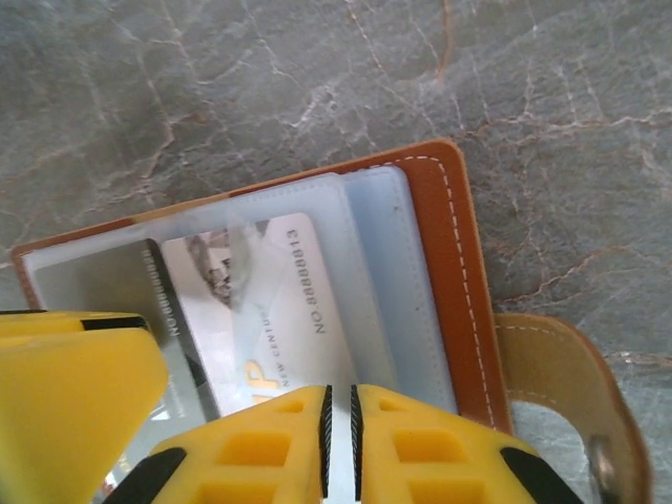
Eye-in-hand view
Query: Work out how far point x=284, y=121 is from point x=649, y=274. (in millimeters) Just the number.
Result: 93
Query: Could you estimate how far point x=284, y=121 is from the camera, in millimeters? Just the number.
Result: 107
Query: What depth does the camera see point x=649, y=274 at, in millimeters? Just the number.
Result: 90
